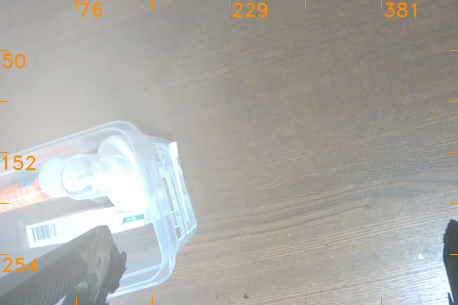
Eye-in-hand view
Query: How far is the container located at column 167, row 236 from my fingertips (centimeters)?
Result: 18.7
